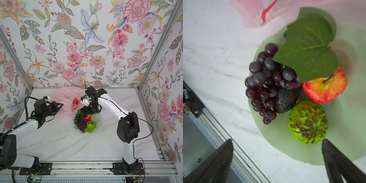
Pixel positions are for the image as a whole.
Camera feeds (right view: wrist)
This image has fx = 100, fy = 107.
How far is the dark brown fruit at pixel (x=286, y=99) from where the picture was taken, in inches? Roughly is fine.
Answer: Depth: 7in.
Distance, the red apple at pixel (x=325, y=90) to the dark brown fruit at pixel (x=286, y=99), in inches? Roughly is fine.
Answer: They're about 3in apart.
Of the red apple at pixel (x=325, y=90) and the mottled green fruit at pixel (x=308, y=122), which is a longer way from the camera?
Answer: The mottled green fruit, I'd say.
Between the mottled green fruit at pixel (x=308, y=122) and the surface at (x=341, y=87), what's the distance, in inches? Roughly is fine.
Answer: About 3in apart.
